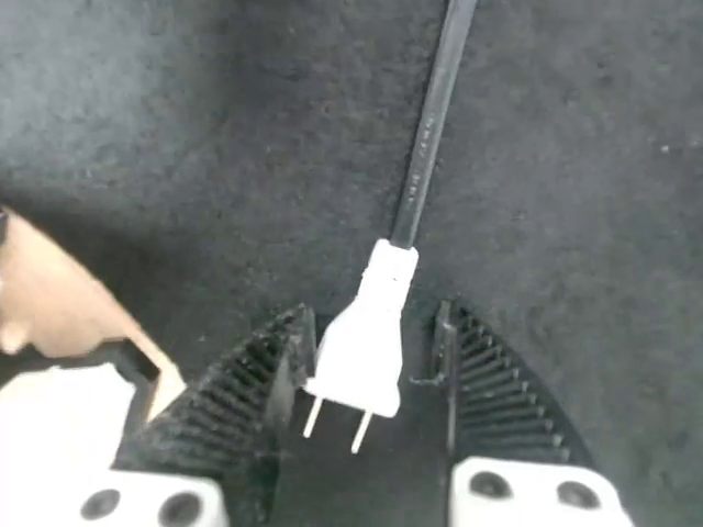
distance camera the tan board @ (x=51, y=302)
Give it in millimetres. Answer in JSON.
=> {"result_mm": 129}
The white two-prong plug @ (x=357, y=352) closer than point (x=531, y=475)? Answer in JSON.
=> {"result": false}
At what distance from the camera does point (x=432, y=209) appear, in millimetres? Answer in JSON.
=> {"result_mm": 115}
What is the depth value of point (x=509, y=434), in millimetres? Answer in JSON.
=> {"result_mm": 88}
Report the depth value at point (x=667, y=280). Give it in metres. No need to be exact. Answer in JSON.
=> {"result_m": 0.12}
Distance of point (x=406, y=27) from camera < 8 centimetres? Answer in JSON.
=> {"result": false}
